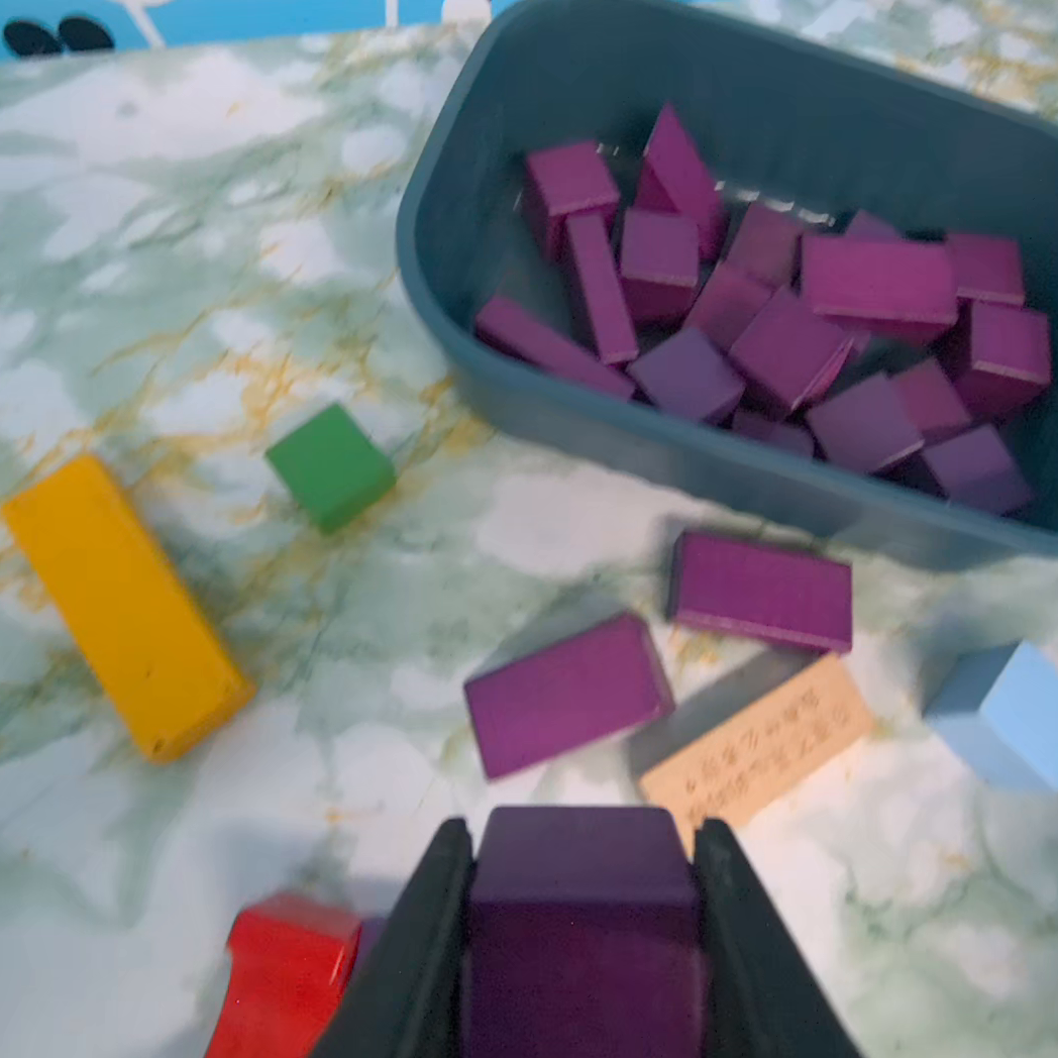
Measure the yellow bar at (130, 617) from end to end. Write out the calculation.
Real size ~ 9.1 cm
Edge pixels: (40, 482), (207, 734)
Apparent size = sqrt((207 - 40)**2 + (734 - 482)**2) = 302 px
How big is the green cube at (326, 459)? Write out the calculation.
Real size ~ 3.3 cm
Edge pixels: (301, 426), (364, 509)
Apparent size = sqrt((364 - 301)**2 + (509 - 426)**2) = 104 px
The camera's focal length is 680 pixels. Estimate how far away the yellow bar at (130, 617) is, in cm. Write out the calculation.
Depth = focal length * real size / apparent size = 680 * 9.1 / 302 = 20.5 cm
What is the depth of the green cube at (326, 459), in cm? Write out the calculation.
Depth = focal length * real size / apparent size = 680 * 3.3 / 104 = 21.6 cm
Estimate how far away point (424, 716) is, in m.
0.213
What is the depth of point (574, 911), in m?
0.077
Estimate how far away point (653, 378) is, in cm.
23.1
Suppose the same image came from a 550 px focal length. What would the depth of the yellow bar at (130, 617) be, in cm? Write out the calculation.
Depth = focal length * real size / apparent size = 550 * 9.1 / 302 = 16.6 cm
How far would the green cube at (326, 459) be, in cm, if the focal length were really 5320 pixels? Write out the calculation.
Depth = focal length * real size / apparent size = 5320 * 3.3 / 104 = 168.8 cm
